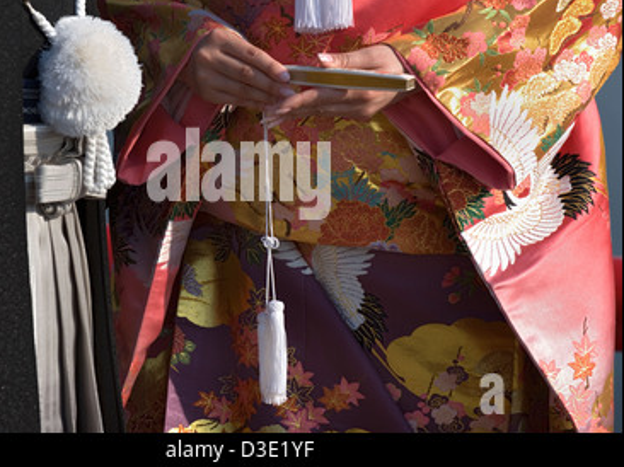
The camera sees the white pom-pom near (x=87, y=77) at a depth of 1677 mm.
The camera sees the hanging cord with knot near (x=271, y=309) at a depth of 1959 mm.
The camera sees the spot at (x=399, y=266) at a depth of 2045 mm.
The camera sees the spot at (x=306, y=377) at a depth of 2099 mm.
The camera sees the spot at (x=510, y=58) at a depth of 1973 mm.
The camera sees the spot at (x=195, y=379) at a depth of 2133 mm.
